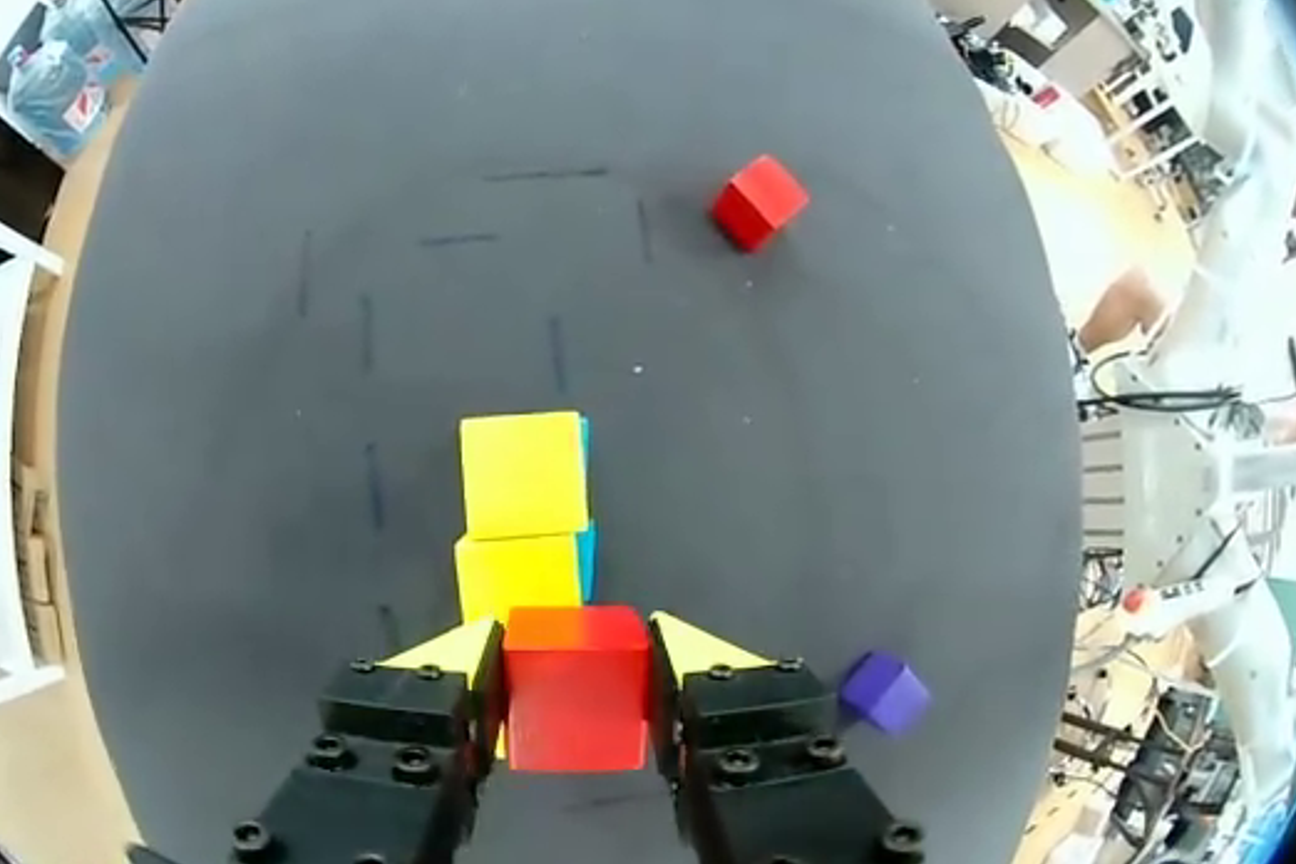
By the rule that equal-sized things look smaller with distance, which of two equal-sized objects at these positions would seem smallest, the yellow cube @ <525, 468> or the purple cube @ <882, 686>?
the purple cube
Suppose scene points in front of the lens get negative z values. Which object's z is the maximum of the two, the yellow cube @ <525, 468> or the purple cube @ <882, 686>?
the yellow cube
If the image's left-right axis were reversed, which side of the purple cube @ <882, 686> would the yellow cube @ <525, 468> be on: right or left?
right
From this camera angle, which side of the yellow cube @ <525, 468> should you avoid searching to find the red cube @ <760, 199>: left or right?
left
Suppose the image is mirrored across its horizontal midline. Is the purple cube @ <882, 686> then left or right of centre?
right
